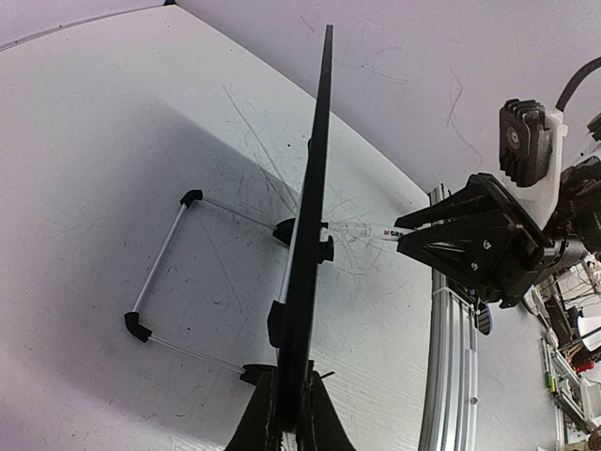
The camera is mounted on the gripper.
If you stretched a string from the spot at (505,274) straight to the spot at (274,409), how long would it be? roughly 20.6 cm
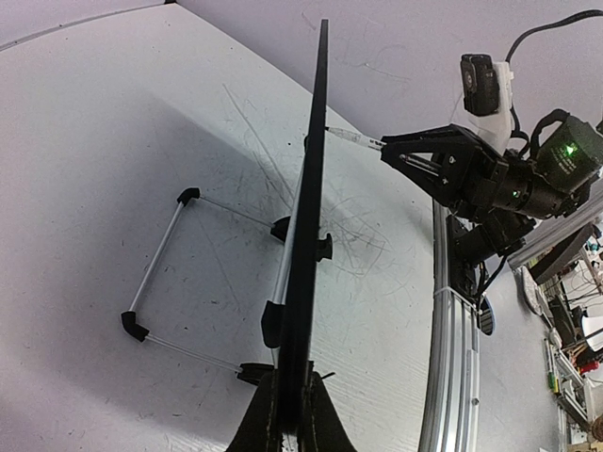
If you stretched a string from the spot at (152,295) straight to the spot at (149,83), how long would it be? roughly 28.8 cm
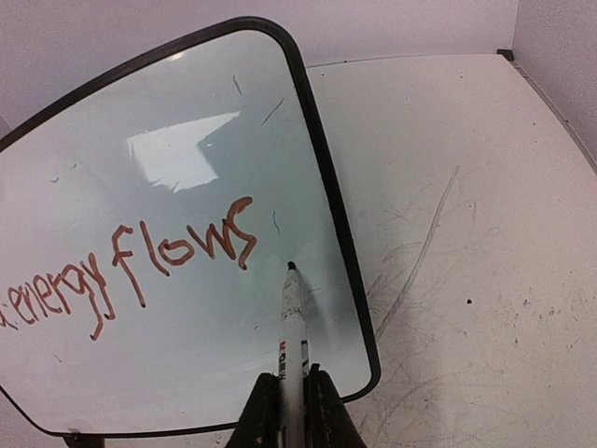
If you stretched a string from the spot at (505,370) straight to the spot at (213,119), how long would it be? roughly 24.0 cm
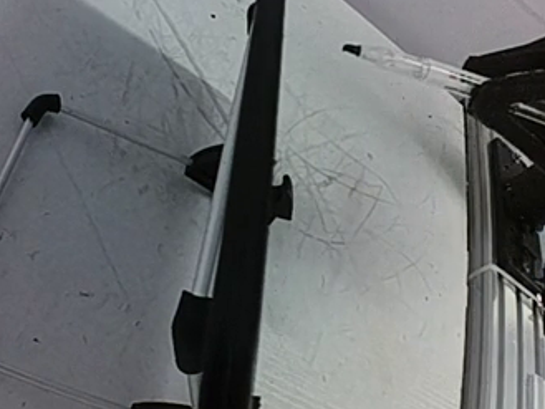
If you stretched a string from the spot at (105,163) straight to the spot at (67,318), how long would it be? roughly 9.7 cm
